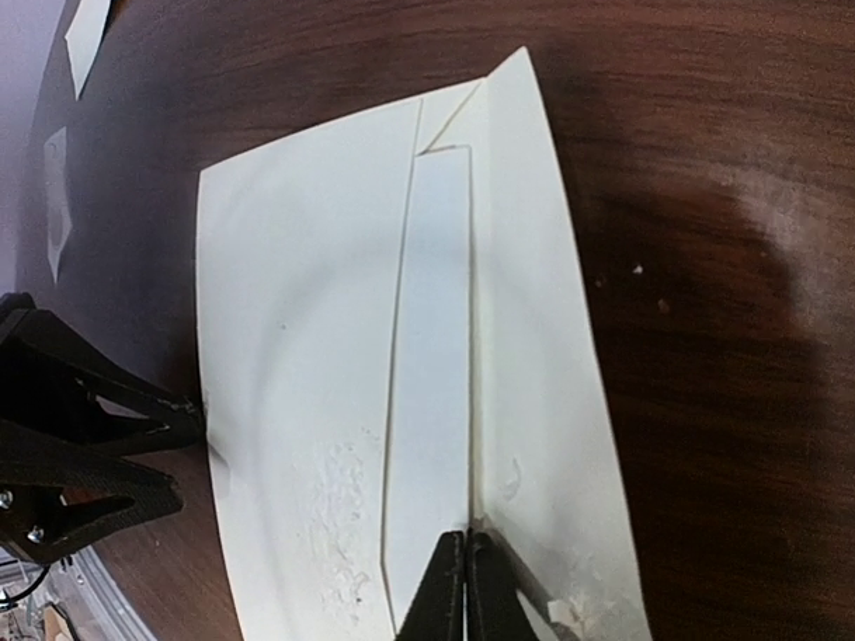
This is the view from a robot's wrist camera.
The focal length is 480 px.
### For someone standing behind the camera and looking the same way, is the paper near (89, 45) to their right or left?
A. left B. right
A

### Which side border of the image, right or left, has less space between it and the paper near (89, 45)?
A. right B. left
B

